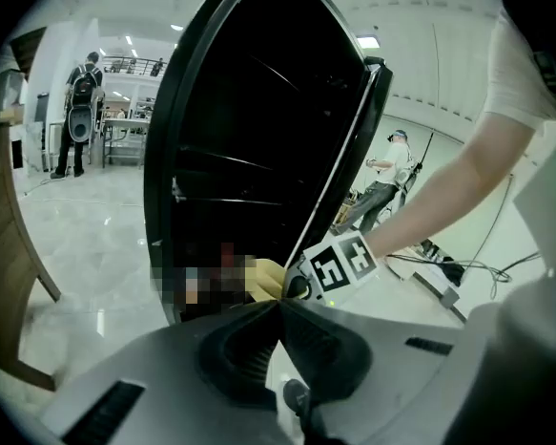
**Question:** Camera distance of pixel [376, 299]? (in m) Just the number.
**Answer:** 1.153

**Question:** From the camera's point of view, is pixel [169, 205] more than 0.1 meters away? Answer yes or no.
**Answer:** Yes.

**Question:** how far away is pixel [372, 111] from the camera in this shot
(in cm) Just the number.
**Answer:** 28.2

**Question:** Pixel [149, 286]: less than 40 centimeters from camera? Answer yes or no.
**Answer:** No.

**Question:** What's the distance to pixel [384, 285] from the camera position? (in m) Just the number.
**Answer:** 1.408

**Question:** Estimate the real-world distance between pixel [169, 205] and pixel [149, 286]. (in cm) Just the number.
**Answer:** 74.1

